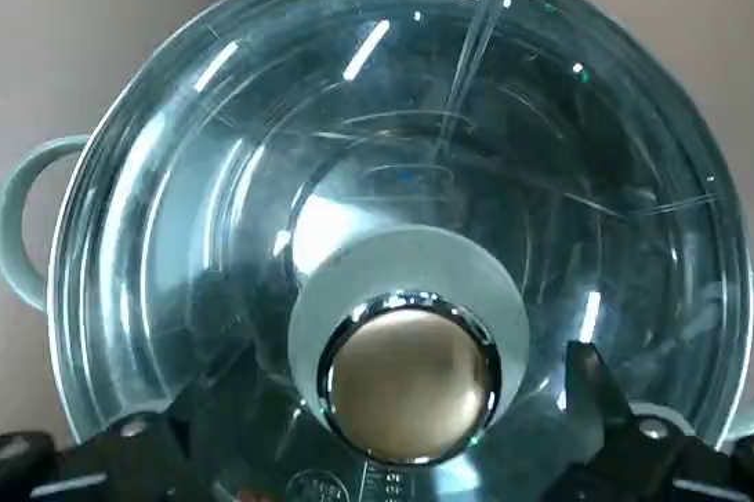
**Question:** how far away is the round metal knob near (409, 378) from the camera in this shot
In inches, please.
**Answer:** 5.0 inches

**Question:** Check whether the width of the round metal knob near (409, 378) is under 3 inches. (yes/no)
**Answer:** yes

